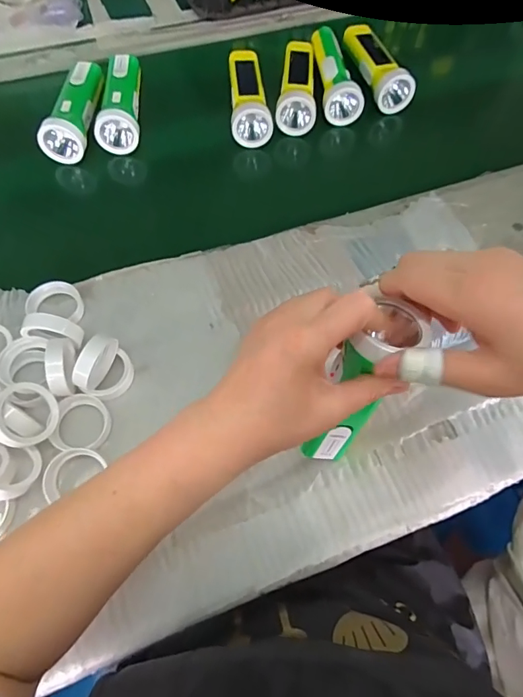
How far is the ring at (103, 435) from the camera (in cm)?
39.5
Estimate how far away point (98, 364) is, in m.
0.39
